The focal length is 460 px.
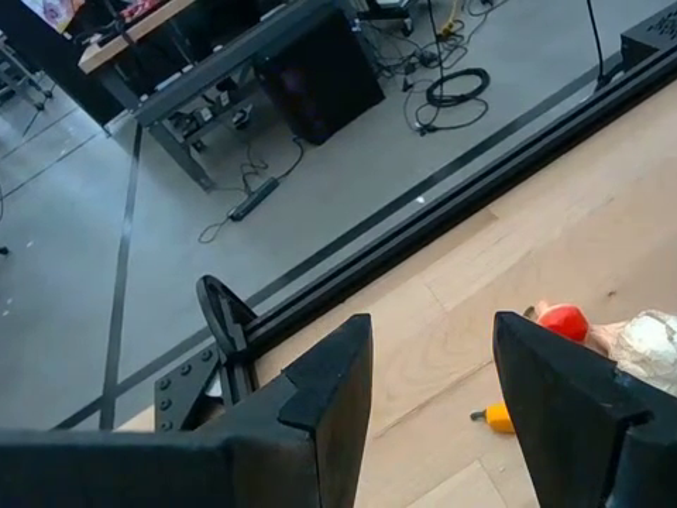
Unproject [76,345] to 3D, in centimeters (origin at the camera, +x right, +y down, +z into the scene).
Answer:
(-120.4, 42.3, 224.4)

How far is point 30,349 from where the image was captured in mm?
2446

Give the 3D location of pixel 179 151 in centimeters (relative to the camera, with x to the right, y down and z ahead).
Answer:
(-84.4, -55.0, 256.5)

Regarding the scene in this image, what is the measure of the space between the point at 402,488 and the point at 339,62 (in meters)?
2.200

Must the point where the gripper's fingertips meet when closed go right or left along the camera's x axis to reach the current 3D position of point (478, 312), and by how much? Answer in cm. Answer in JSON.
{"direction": "right", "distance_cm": 7.2}

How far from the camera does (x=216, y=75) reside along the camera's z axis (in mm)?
2142

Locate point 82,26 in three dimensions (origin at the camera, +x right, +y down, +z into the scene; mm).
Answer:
(-1175, -1054, 2247)

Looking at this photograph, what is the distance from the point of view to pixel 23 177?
182.69 inches

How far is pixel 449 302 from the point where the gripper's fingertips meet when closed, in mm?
214

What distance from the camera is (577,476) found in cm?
6.5

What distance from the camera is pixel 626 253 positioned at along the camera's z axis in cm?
27.0

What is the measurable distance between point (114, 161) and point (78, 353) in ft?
6.794

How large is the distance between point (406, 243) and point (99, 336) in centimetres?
220.5

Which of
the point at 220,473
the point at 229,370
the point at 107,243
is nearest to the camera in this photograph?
the point at 220,473

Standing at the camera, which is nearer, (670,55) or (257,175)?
(670,55)

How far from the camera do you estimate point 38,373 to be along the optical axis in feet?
7.379

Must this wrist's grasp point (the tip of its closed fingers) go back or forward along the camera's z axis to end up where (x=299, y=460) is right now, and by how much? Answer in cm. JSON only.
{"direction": "back", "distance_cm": 5.0}

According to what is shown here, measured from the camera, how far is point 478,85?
200.8cm

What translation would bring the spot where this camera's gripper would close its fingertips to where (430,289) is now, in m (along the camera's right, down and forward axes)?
(0.046, 0.006, 0.221)

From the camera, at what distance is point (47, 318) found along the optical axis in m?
2.586

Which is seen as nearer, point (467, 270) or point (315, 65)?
point (467, 270)

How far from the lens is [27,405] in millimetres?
2115

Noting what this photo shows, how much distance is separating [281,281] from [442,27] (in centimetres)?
178.9

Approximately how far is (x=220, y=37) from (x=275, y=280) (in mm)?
1162

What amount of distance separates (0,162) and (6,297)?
109.76 inches

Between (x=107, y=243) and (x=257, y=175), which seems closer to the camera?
(x=257, y=175)

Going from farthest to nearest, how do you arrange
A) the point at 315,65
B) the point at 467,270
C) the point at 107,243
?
the point at 107,243 > the point at 315,65 > the point at 467,270
